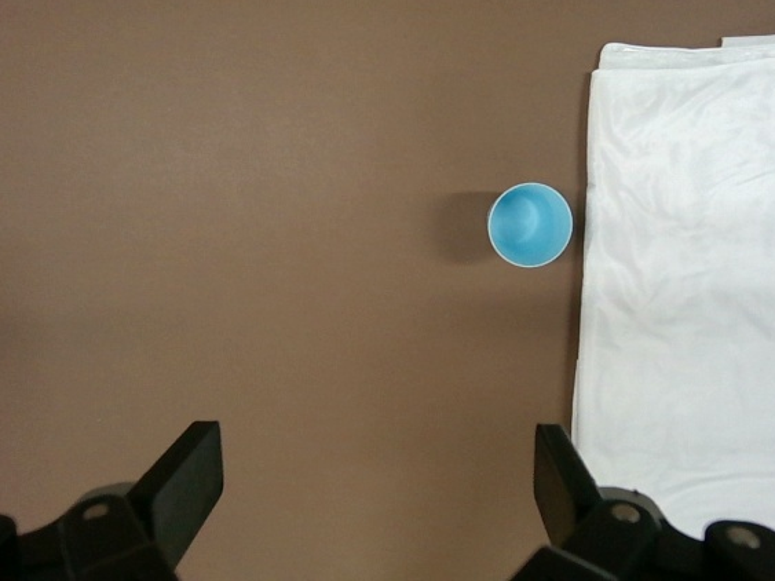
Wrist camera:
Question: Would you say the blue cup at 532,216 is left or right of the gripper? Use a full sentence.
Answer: The blue cup at 532,216 lies to the gripper's right.

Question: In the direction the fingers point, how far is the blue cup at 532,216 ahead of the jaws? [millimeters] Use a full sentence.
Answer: The forward distance from the fingertips along the gripper's pointing direction to the blue cup at 532,216 is 401mm.

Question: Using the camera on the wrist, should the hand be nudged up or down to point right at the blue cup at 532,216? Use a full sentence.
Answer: In the camera picture, the jaws need to travel toward the blue cup at 532,216 by going up.

